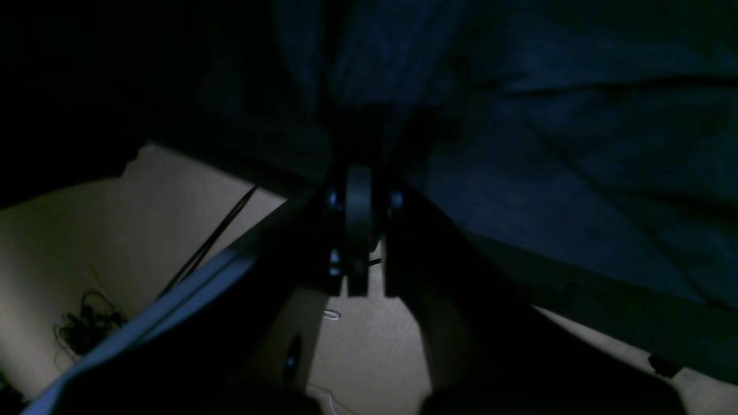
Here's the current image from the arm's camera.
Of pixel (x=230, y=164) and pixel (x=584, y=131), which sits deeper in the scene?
Pixel (x=230, y=164)
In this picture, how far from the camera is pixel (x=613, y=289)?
13.6cm
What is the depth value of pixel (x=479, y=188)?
13.3cm
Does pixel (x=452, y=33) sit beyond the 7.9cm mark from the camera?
Yes
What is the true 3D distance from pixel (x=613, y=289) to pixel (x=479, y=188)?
7.4cm
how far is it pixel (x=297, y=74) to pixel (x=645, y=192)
14.4cm
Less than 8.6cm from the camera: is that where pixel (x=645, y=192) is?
No
